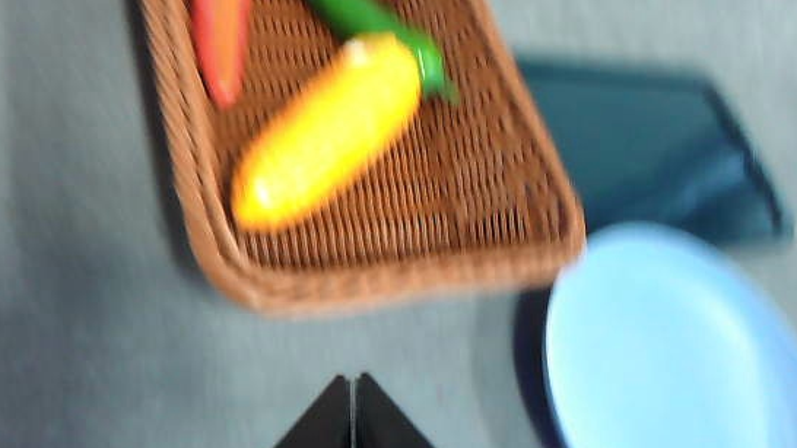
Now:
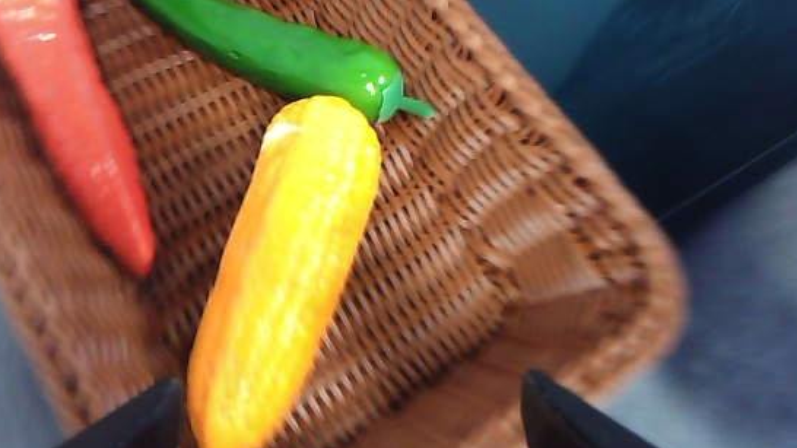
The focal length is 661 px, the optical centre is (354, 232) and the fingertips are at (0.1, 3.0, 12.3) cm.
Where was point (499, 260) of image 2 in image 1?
[462, 210]
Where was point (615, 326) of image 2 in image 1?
[538, 241]
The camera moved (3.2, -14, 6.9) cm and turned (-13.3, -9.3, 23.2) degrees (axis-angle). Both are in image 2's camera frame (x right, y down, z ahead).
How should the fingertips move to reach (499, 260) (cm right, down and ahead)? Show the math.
Same point in image 1: (462, 210)
Lens distortion: small
With the camera's turn undone = (462, 210) rotated by (13.3, 9.3, -23.2) degrees = (529, -16)
Parallax in y = -16 − 260 = -276 px
Pixels from centre = -16 − 232 = -248 px
Depth = (focal length × move down − pixels from centre × move ahead) ÷ parallax = (661 × (-14) − (-248) × 6.9) ÷ (-276) = (-9254 − (-1711.2)) ÷ (-276) = -7542.8 ÷ (-276) = 27.3 cm
Right of the camera = (x − centre x) × depth ÷ focal length = (499 − 354) × 27.3 ÷ 661 = 6.0 cm
Down from the camera = (y − centre y) × depth ÷ focal length = (260 − 232) × 27.3 ÷ 661 = 1.2 cm
Offset = (right, down, depth) − fingertips = (6.0, 1.2, 27.3) − (0.1, 3.0, 12.3) = (5.9, -1.8, 15.0) cm
Would the fingertips close on that exact spot? no
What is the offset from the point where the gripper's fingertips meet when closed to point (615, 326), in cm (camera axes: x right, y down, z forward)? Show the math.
Same point in image 1: (538, 241)
Lens distortion: small
With the camera's turn undone = (538, 241) rotated by (13.3, 9.3, -23.2) degrees = (622, -20)
Parallax in y = -20 − 326 = -346 px
Pixels from centre = -20 − 232 = -252 px
Depth = (focal length × move down − pixels from centre × move ahead) ÷ parallax = (661 × (-14) − (-252) × 6.9) ÷ (-346) = (-9254 − (-1738.8)) ÷ (-346) = -7515.2 ÷ (-346) = 21.7 cm
Right of the camera = (x − centre x) × depth ÷ focal length = (615 − 354) × 21.7 ÷ 661 = 8.6 cm
Down from the camera = (y − centre y) × depth ÷ focal length = (326 − 232) × 21.7 ÷ 661 = 3.1 cm
Offset = (right, down, depth) − fingertips = (8.6, 3.1, 21.7) − (0.1, 3.0, 12.3) = (8.5, 0.1, 9.4) cm
Would the fingertips close on that exact spot? no
